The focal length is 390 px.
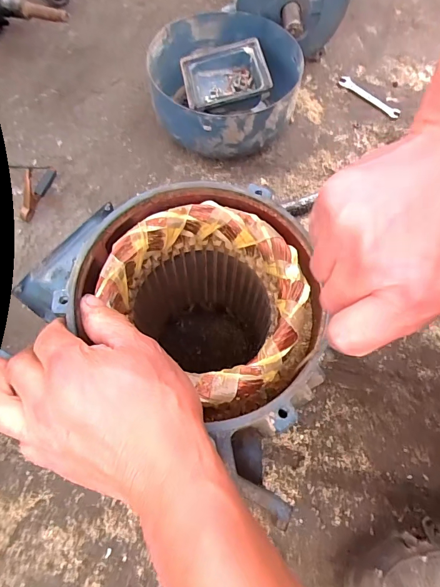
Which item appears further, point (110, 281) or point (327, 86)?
point (327, 86)

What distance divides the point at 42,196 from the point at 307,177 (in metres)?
0.389

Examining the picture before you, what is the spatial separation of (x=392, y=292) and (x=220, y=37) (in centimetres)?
60.2

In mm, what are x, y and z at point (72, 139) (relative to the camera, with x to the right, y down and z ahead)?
(-229, -239, 603)

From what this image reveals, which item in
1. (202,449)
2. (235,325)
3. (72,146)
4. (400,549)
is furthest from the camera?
(72,146)

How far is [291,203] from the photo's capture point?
549 mm

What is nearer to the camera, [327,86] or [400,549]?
[400,549]

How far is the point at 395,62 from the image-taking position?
0.684m

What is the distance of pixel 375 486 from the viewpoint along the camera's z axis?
42.9 cm

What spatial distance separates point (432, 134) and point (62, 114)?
1.987 feet

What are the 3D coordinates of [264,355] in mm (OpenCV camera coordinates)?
(30, 41, 258)

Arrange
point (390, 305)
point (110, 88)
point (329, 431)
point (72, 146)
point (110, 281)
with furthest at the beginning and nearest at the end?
point (110, 88) > point (72, 146) > point (329, 431) > point (110, 281) > point (390, 305)

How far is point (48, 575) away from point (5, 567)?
0.044 meters

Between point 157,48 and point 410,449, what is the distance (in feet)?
2.078

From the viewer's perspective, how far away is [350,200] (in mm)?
187

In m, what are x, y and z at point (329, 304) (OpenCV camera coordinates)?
(0.060, 0.006, 0.213)

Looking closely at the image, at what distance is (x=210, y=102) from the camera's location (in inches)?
22.84

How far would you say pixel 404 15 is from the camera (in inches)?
28.76

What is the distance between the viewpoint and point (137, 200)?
0.303 metres

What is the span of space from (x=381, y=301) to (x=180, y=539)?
5.53 inches

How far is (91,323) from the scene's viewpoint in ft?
0.783

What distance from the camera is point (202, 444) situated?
19.9 centimetres

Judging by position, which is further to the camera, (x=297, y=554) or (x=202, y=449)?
(x=297, y=554)
